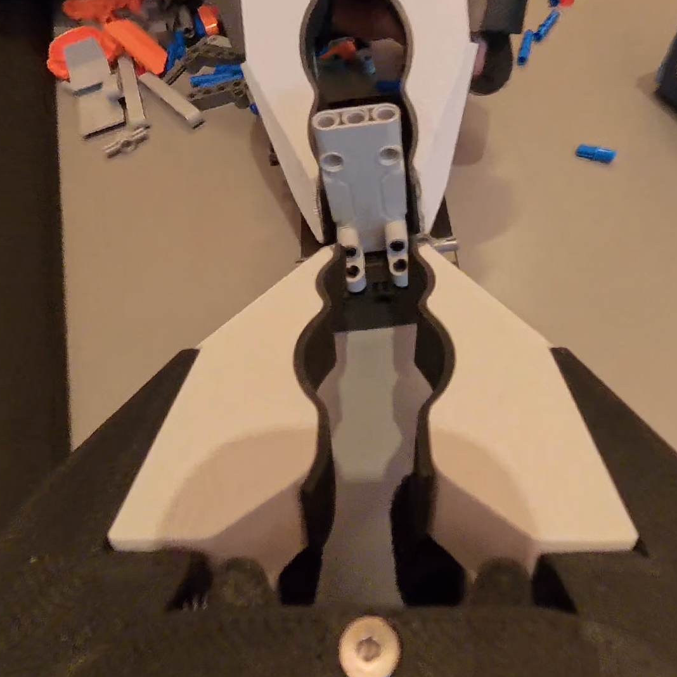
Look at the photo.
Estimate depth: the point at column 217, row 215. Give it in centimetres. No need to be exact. approximately 24 centimetres
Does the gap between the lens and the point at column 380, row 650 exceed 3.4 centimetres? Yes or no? yes
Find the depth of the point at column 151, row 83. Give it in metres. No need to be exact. approximately 0.28 metres
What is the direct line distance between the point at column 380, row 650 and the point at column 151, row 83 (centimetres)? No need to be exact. approximately 30 centimetres
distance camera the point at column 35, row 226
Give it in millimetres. approximately 237 millimetres
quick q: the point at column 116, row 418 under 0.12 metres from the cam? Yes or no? yes
